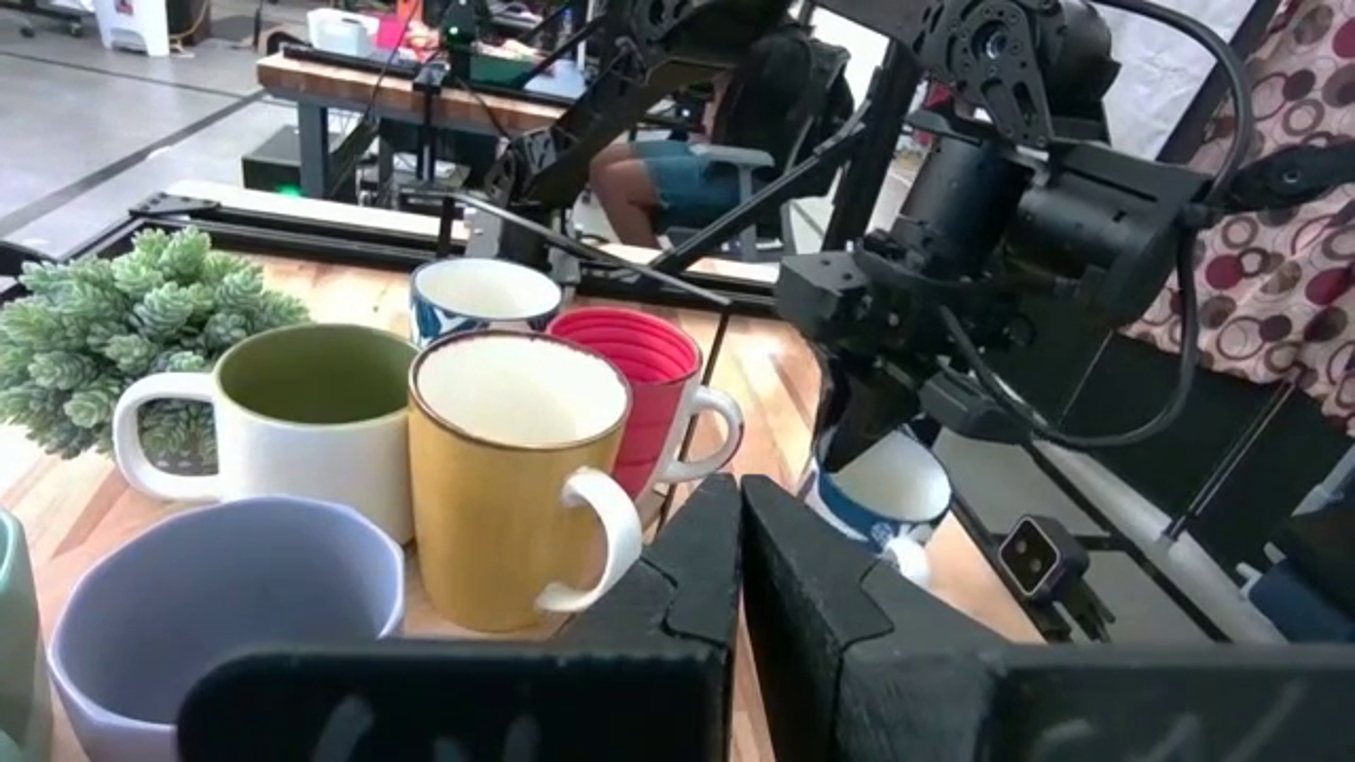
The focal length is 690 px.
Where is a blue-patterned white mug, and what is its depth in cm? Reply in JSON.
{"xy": [473, 295], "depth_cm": 39.2}
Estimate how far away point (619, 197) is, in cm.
169.8
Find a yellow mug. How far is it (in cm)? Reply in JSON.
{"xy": [519, 398], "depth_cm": 31.1}
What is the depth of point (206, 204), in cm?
72.8
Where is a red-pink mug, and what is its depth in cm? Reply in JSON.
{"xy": [638, 339], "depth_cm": 39.8}
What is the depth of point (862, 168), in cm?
74.7
